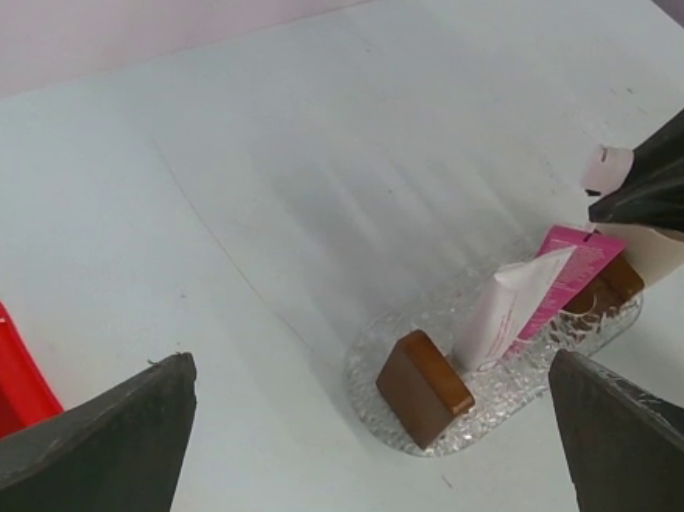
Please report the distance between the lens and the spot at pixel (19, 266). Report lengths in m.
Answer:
0.454
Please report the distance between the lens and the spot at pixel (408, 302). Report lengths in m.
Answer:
0.485
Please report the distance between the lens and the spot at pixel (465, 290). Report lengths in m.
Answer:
0.495
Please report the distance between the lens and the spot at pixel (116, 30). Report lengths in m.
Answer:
0.552
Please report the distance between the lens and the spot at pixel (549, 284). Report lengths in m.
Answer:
0.333
